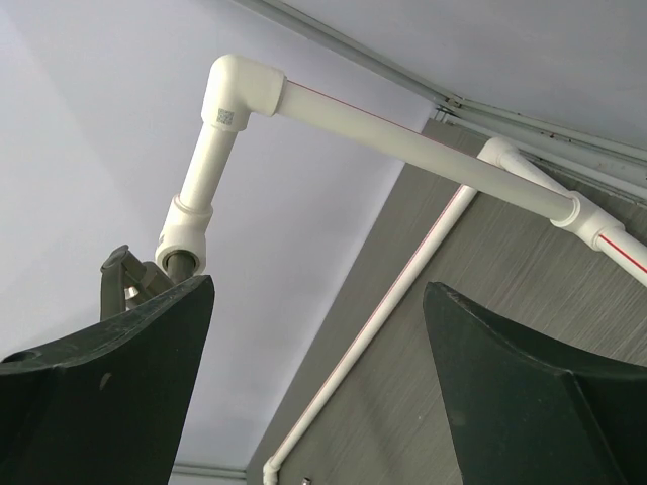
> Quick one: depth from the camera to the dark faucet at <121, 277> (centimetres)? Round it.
I'd estimate 23cm.
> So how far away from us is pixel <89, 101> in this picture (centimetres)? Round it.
Its depth is about 69cm.
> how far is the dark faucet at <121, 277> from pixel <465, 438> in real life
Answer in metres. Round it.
0.20m or so.
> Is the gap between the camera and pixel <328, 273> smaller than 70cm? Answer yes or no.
no
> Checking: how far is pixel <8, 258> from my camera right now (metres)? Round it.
0.79m from the camera.
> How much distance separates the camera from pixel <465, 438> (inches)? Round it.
The depth is 4in.
